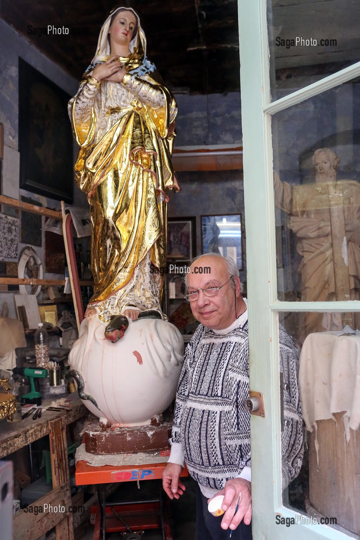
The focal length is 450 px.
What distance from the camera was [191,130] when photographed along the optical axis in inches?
203

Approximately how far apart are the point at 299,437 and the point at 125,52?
97.4 inches

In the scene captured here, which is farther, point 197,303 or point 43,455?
point 43,455

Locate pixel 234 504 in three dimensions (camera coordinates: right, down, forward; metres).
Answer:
(0.16, 0.71, 1.36)

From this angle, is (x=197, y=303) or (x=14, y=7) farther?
(x=14, y=7)

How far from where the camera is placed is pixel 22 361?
2910 millimetres

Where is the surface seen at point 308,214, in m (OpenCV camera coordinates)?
(0.34, -0.15, 1.17)

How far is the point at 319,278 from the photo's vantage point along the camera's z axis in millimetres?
1106

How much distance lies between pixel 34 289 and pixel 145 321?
1514 millimetres

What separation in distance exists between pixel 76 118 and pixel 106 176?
41cm

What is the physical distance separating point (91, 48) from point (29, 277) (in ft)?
7.50

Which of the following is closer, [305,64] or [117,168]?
[305,64]

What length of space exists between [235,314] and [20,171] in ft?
7.93

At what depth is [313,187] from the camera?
115 cm

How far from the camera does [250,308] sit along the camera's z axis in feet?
4.02

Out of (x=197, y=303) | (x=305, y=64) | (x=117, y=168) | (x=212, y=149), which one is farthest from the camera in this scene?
(x=212, y=149)

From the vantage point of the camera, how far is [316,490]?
1.11 m

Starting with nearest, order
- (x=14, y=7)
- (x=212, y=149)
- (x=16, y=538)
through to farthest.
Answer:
(x=16, y=538) → (x=14, y=7) → (x=212, y=149)

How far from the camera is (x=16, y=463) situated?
2826 millimetres

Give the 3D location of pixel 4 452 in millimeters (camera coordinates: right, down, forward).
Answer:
(-806, 837, 2051)

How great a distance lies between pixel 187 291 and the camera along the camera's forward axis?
188cm

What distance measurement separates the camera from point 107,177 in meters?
2.56

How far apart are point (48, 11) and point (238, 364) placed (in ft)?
11.1
